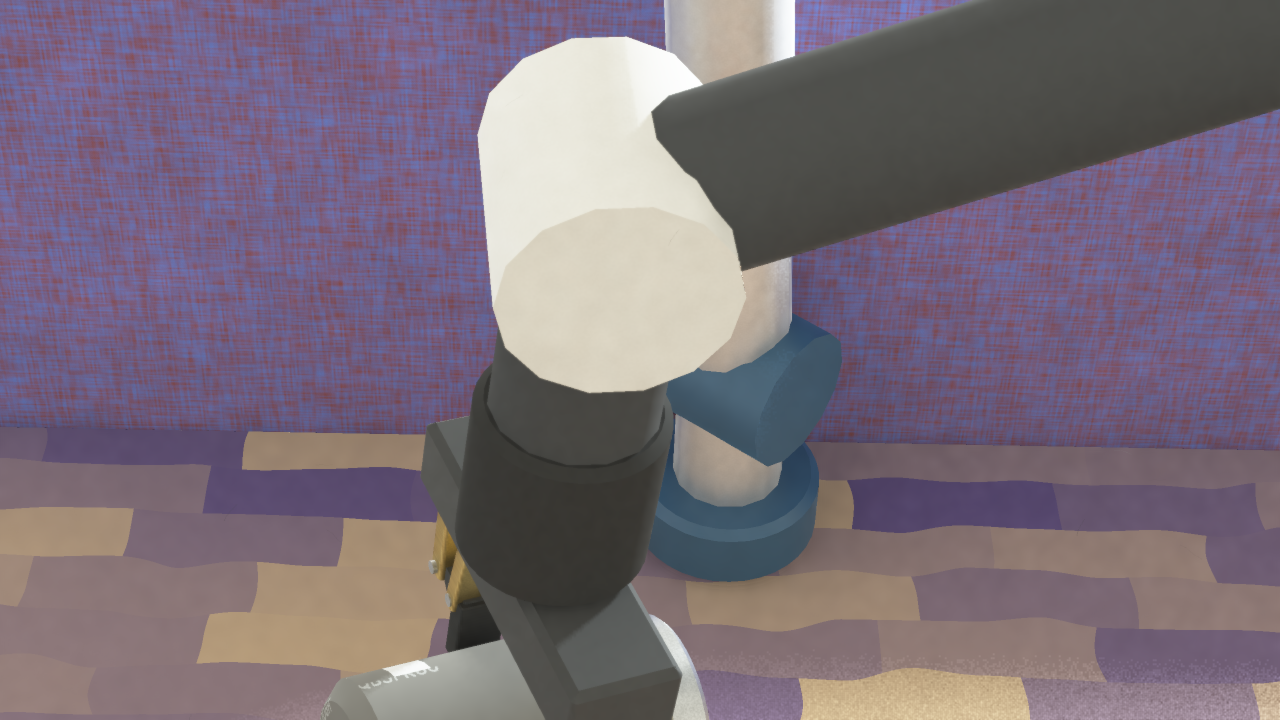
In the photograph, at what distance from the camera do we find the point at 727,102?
67.5 cm

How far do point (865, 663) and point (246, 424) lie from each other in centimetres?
32.4

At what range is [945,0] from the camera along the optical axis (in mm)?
1099

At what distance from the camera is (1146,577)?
48.05 inches

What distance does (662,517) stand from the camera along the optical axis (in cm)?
119.6

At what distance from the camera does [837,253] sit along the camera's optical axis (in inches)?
47.11

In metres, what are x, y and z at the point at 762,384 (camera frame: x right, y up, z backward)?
(0.053, -0.011, -1.128)

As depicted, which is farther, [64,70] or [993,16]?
[64,70]

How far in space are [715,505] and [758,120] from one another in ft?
1.783

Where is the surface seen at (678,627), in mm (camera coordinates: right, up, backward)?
(17, -121, -1191)

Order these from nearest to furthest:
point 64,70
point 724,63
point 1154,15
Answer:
point 1154,15 < point 724,63 < point 64,70

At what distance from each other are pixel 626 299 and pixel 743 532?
1.726 ft

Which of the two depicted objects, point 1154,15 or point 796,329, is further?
point 796,329

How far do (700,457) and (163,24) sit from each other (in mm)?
303

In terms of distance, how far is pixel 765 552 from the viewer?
119.8 centimetres

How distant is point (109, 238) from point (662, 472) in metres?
0.511

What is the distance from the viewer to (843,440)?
1.280 meters

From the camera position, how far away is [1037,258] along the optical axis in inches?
47.20

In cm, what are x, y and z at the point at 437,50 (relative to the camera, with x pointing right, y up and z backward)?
(-8.6, 13.1, -111.7)

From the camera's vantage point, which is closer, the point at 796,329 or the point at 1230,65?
the point at 1230,65

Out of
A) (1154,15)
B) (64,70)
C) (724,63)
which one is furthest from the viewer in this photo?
(64,70)

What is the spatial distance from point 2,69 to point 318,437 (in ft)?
0.814

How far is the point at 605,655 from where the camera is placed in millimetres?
753
